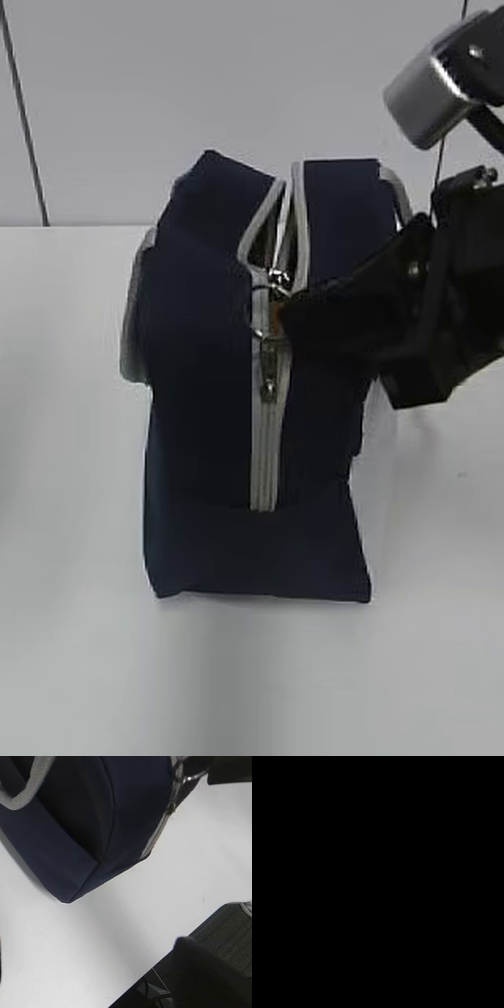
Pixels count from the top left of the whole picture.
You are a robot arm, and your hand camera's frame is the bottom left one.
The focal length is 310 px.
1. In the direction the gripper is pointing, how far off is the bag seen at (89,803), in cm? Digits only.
11.9
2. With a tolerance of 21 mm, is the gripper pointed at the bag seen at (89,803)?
no
